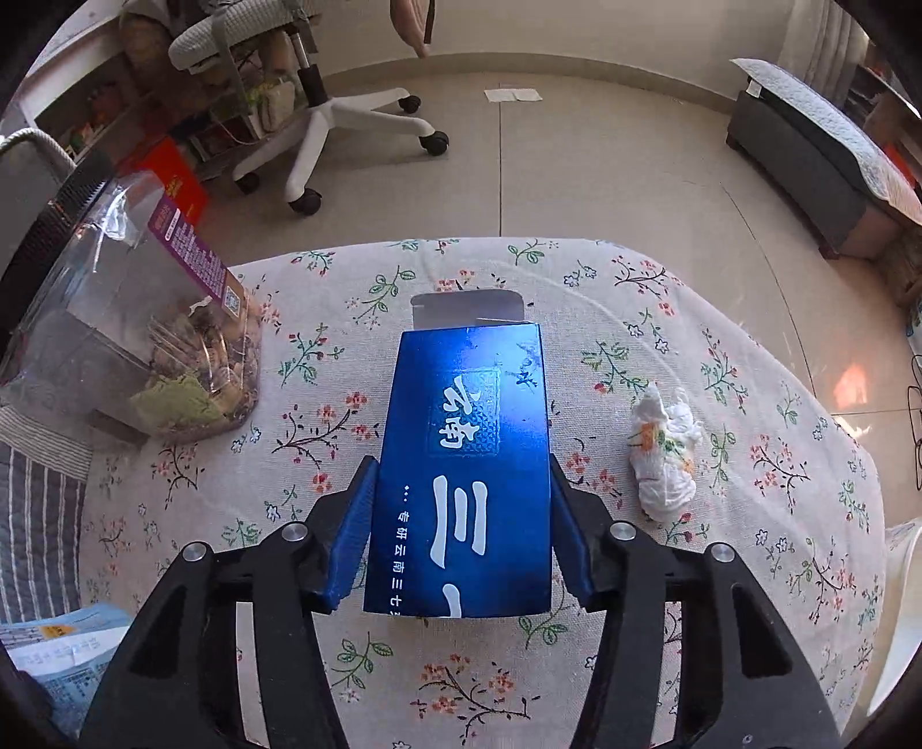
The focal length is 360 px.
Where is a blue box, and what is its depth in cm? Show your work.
Pixel: (467, 450)
Opposite edges: (378, 471), (549, 469)
Apparent size = sqrt((549 - 378)^2 + (471 - 469)^2) = 171 px
Actual size: about 5.3 cm
Depth = focal length * actual size / apparent size = 360 * 5.3 / 171 = 11.2 cm
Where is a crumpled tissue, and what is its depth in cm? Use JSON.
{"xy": [662, 455], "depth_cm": 12.5}
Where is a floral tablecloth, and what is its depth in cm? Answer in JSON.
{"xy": [749, 345], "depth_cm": 18.6}
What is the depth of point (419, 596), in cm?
8.7
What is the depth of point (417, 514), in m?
0.100
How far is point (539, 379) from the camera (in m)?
0.118
